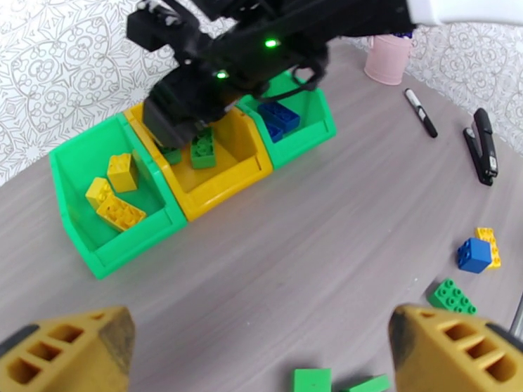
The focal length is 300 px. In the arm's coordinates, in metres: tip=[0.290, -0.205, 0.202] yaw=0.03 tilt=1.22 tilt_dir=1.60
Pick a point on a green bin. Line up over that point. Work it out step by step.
Green bin: pixel (312, 132)
Spot straight below the gripper: (255, 376)
Error right in the image ≈ 0.078 m
Error up in the image ≈ 0.289 m
Image right, in the arm's axes = (cos(yaw), sin(yaw)) = (cos(0.03), sin(0.03)) = (1.000, 0.030)
Image up, in the arm's axes = (-sin(yaw), cos(yaw)) = (-0.030, 1.000)
Move = error right × image right + error up × image up = 0.078 × (1.000, 0.030) + 0.289 × (-0.030, 1.000) = (0.069, 0.291) m
New position = tip + move = (0.290, -0.205) + (0.069, 0.291) = (0.359, 0.086) m
Distance to move = √(0.069² + 0.291²) = 0.299 m
Already lined up (within 0.02 m)? 0.299 ≥ 0.02, so no
